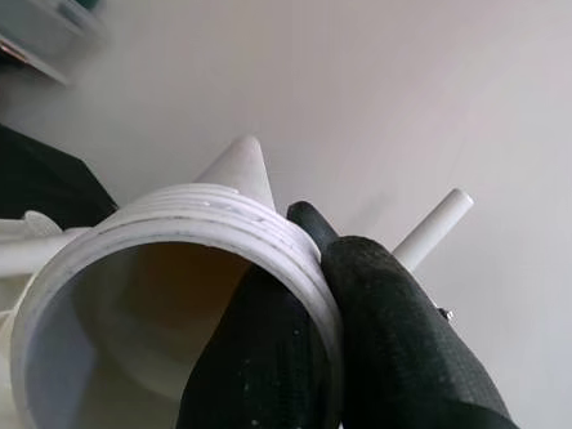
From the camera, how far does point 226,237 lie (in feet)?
0.233

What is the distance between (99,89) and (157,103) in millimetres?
118

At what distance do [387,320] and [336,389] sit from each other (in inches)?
0.53

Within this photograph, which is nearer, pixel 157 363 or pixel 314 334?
pixel 314 334

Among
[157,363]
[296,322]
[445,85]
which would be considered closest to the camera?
[296,322]

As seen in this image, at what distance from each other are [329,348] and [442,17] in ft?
2.730

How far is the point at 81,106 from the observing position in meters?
0.921

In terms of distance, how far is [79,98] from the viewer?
92.5cm

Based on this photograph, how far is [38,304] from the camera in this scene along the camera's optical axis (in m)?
0.073

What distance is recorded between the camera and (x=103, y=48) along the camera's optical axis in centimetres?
91.1

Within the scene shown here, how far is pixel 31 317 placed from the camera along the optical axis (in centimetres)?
7.4

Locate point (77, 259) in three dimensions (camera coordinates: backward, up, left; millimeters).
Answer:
(-71, -6, 28)

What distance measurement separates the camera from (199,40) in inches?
34.21

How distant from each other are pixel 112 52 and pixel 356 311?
3.091ft

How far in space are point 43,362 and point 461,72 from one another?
2.629 ft

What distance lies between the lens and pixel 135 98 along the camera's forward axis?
896mm

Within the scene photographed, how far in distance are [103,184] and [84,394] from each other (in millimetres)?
855

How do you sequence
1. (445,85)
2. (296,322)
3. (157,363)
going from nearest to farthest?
(296,322)
(157,363)
(445,85)

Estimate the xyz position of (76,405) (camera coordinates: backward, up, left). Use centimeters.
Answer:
(-8.8, -3.2, 3.5)

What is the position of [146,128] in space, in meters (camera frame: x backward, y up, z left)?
(-0.890, 0.147, 0.239)

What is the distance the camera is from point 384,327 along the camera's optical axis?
64 millimetres

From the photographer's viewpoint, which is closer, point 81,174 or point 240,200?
point 240,200
